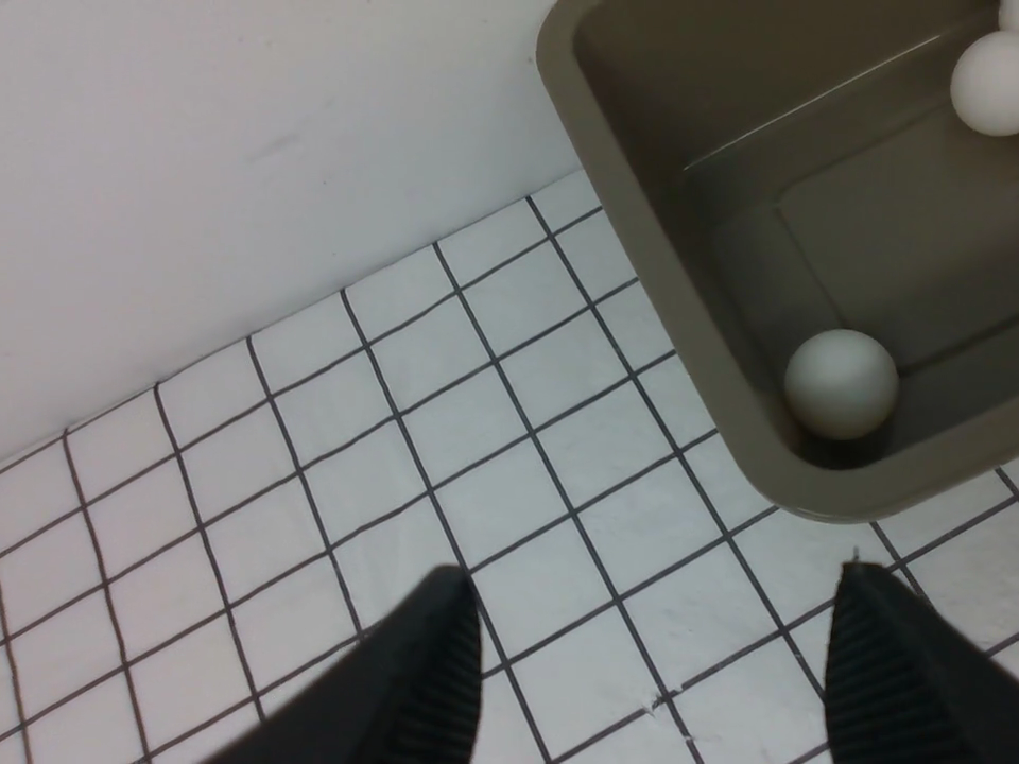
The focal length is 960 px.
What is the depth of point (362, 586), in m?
0.383
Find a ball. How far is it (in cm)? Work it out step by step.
Location: (842, 380)
Edge pixels: (784, 385), (898, 385)
Span in pixels = 898 − 784 = 114 px
True span ≈ 4.1 cm
Distance from the camera = focal length × true span / span in pixels = 960 × 4.1 / 114 = 34.5 cm
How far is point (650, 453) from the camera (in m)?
0.378
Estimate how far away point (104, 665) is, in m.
0.394
